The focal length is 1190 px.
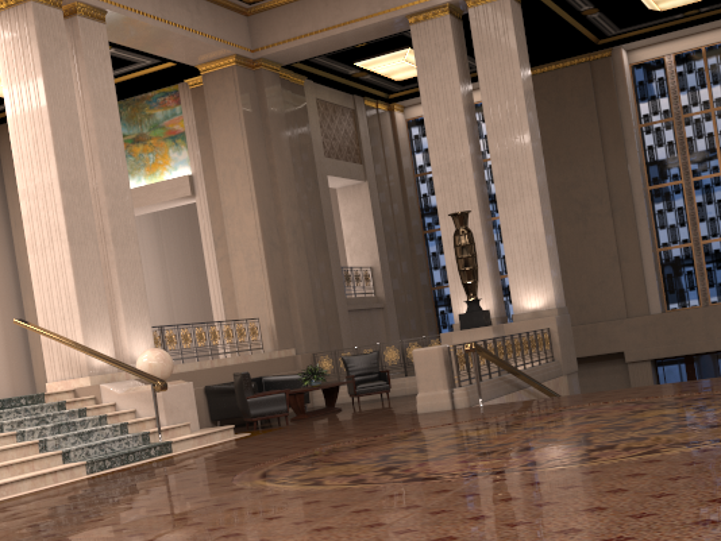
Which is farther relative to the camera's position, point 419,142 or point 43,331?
point 419,142

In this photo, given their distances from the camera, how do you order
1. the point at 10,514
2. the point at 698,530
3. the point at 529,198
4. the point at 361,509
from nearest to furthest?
the point at 698,530 < the point at 361,509 < the point at 10,514 < the point at 529,198

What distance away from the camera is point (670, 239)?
26.3m

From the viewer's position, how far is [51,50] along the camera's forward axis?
1615 centimetres

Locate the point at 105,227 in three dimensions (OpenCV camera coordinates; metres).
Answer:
(-3.60, -0.62, 16.70)

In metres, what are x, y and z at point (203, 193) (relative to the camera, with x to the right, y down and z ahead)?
(-2.95, -1.44, 22.31)

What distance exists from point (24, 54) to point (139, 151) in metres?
6.96

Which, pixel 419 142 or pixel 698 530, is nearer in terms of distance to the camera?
pixel 698 530

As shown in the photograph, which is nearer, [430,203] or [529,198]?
[529,198]

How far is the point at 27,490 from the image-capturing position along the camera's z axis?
11.6 metres

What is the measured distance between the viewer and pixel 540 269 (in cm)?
1987

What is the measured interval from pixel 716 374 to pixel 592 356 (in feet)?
8.40

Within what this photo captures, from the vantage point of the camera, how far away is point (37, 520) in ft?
28.7

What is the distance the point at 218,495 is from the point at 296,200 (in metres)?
13.9

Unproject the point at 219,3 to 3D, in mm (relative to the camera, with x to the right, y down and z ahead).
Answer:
(-2445, -4577, 20784)

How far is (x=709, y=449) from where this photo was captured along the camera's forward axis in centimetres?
743

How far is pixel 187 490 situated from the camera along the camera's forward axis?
9.41 m

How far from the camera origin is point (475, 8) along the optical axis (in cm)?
2030

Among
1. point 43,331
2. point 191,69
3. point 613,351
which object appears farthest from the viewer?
point 613,351

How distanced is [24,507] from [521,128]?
12.3m

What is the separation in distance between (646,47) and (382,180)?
6.14 m

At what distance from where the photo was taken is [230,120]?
21.2m

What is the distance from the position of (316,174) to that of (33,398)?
1007 cm
